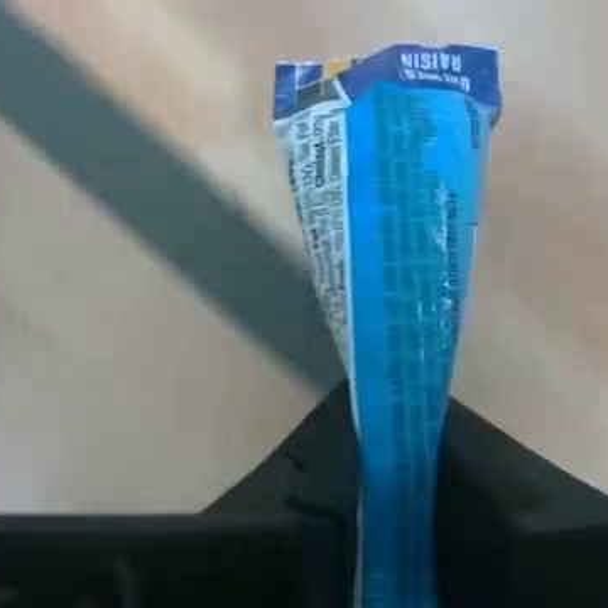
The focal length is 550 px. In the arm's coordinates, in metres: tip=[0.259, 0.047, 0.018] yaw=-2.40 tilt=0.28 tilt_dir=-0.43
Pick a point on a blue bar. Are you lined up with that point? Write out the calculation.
Blue bar: pixel (397, 443)
Spot straight below the gripper: (382, 399)
Error right in the picture ~ 0.003 m
Error up in the picture ~ 0.002 m
Picture right, in the arm's axes = (cos(yaw), sin(yaw)) = (cos(-2.40), sin(-2.40)) = (-0.737, -0.675)
Picture up, in the arm's axes = (-sin(yaw), cos(yaw)) = (0.675, -0.737)
Move = error right * picture right + error up * picture up = 0.003 * (-0.737, -0.675) + 0.002 * (0.675, -0.737) = (-0.001, -0.003) m
New position = tip + move = (0.259, 0.047) + (-0.001, -0.003) = (0.258, 0.044) m
Distance to move = sqrt((-0.001)**2 + (-0.003)**2) = 0.003 m
Lined up (within 0.02 m)? 0.003 < 0.02, so yes
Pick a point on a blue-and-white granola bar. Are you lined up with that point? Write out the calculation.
Blue-and-white granola bar: pixel (396, 220)
Spot straight below the gripper: (382, 399)
Error right in the picture ~ 0.002 m
Error up in the picture ~ 0.033 m
Picture right, in the arm's axes = (cos(yaw), sin(yaw)) = (cos(-2.40), sin(-2.40)) = (-0.737, -0.675)
Picture up, in the arm's axes = (-sin(yaw), cos(yaw)) = (0.675, -0.737)
Move = error right * picture right + error up * picture up = 0.002 * (-0.737, -0.675) + 0.033 * (0.675, -0.737) = (0.021, -0.026) m
New position = tip + move = (0.259, 0.047) + (0.021, -0.026) = (0.280, 0.021) m
Distance to move = sqrt(0.021**2 + (-0.026)**2) = 0.033 m
Lined up (within 0.02 m)? 0.033 >= 0.02, so no
